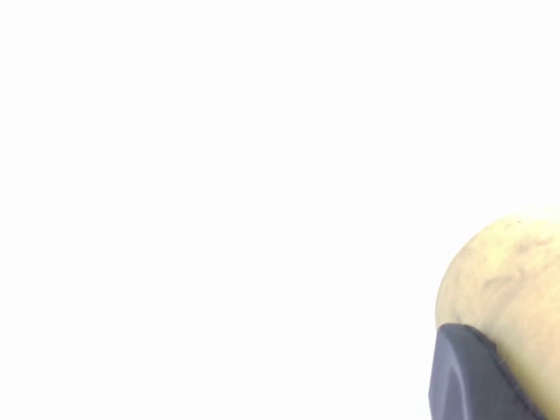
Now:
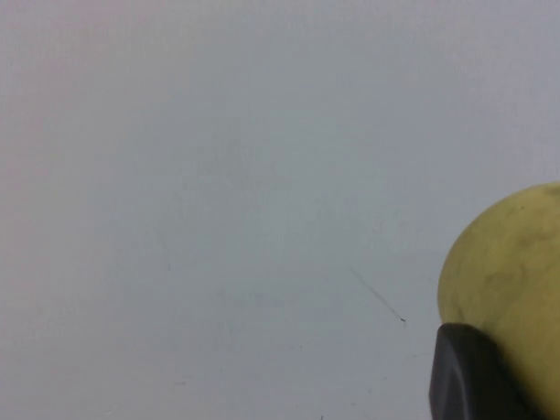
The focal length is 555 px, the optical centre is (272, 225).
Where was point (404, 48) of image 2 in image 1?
out of view
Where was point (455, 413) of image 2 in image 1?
on the gripper
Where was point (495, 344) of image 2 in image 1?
on the gripper
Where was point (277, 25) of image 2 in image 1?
out of view
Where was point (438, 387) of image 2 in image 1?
on the gripper
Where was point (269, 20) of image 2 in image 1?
out of view
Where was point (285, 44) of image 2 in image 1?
out of view
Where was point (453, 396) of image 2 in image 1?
on the gripper
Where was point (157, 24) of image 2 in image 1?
out of view
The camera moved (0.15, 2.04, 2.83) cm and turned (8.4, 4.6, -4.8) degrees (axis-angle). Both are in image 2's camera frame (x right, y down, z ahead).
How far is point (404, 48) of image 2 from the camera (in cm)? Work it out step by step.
In image 1: out of view, so can't triangulate
Depth ≈ 33.3 cm
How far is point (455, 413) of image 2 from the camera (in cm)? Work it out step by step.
In image 1: it moves with the camera, so can't triangulate
Depth ≈ 10.0 cm
